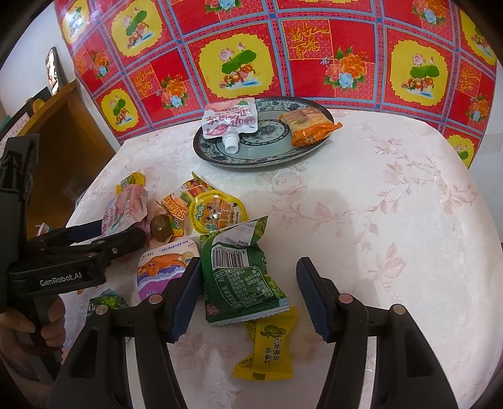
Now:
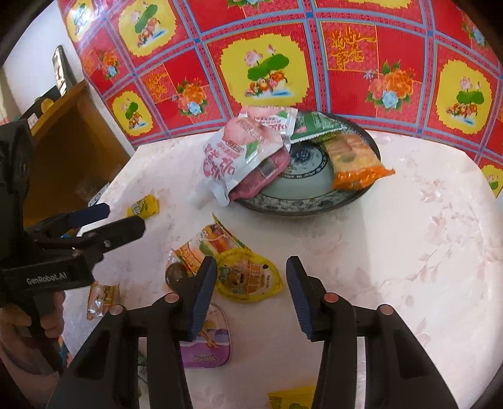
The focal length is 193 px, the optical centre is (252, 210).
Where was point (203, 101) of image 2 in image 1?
[184, 94]
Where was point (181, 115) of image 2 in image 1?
[164, 109]
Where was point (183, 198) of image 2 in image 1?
[166, 171]
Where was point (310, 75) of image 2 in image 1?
[274, 65]
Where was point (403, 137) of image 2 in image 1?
[361, 111]
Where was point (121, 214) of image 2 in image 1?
[111, 194]
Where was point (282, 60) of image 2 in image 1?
[250, 55]
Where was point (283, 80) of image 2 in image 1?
[252, 72]
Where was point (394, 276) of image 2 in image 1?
[354, 208]
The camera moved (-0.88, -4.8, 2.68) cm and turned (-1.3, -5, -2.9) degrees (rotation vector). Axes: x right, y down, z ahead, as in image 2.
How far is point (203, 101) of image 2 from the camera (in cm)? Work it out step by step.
Same point in image 1: (184, 94)
Lens distortion: too large to triangulate
Depth ≈ 26.5 cm
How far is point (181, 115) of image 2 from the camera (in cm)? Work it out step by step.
Same point in image 1: (164, 109)
Lens distortion: too large to triangulate
Depth ≈ 29.8 cm
